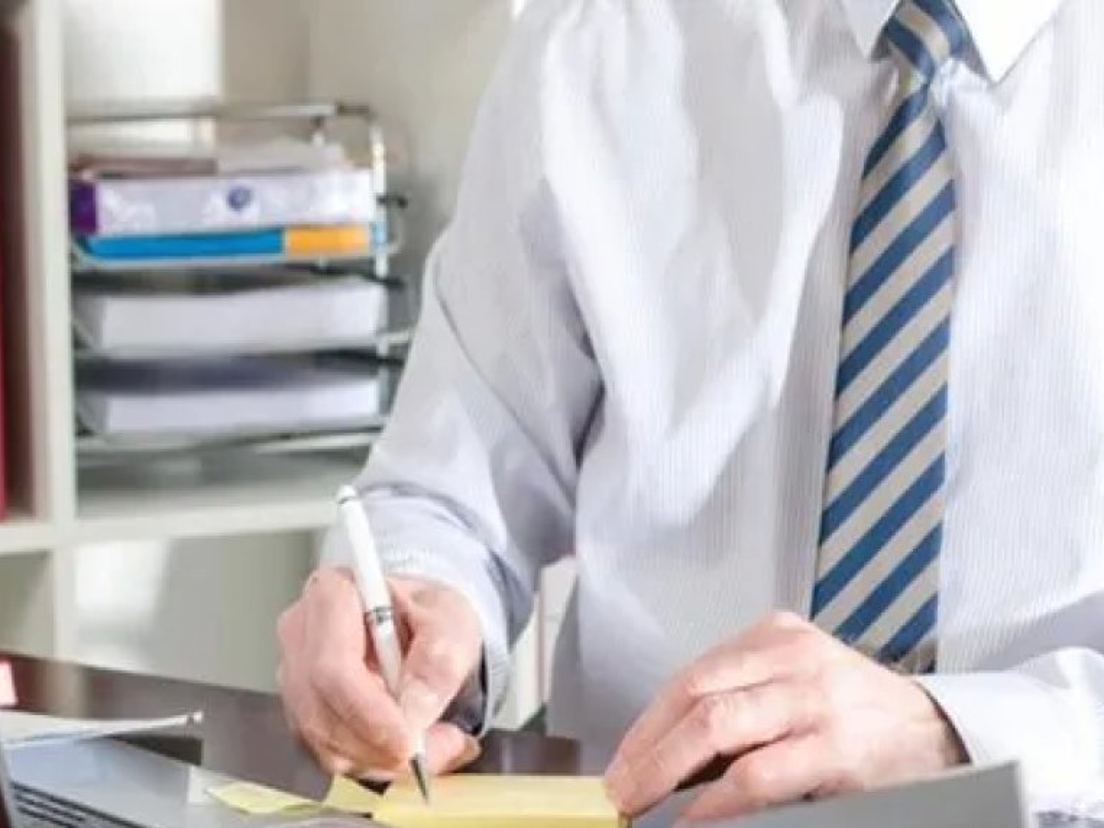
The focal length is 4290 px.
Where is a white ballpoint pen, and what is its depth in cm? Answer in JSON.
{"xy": [376, 613], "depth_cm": 181.1}
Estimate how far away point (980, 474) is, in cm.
192.1
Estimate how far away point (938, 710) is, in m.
1.670
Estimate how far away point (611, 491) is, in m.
2.037
